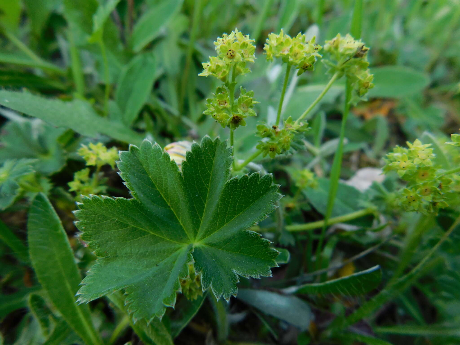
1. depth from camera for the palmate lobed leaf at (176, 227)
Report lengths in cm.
8 cm
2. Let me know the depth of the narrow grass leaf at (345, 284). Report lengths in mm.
86 mm
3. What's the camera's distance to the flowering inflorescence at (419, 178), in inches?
3 in
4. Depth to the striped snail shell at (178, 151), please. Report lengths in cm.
9 cm
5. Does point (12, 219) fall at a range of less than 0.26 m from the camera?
yes
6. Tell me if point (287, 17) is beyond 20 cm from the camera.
no
